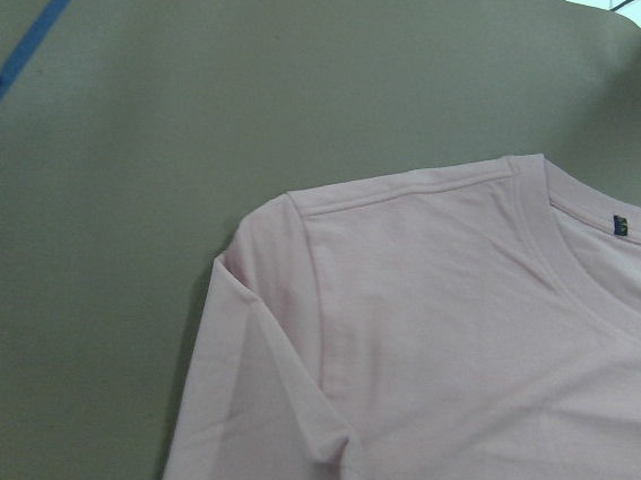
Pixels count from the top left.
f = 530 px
[request] Judging by depth only, is the spot at (x=456, y=285) nearer to the viewer than the spot at (x=71, y=432)?
a. Yes
b. No
[reply] b
[request] what depth is the spot at (x=495, y=148) at
a. 31.1 centimeters
b. 14.5 centimeters
[reply] a
[request] Does the spot at (x=422, y=465) fall at a range of less than 41 centimeters from the camera?
a. Yes
b. No
[reply] a
[request] What's the depth to the spot at (x=340, y=173)?
a. 28.5 centimeters
b. 19.6 centimeters
c. 9.3 centimeters
d. 13.5 centimeters
[reply] a
[request] Determine whether the spot at (x=513, y=263) is positioned at a distance of less than 50 centimeters from the camera.
a. Yes
b. No
[reply] a
[request] Could you estimate how far the spot at (x=305, y=49) is from the camera?
a. 31.5 centimeters
b. 48.6 centimeters
[reply] a
[request] Please compute the straight-line distance between the spot at (x=513, y=263) and the spot at (x=495, y=148).
a. 7.3 centimeters
b. 15.2 centimeters
c. 65.6 centimeters
d. 31.5 centimeters
[reply] a
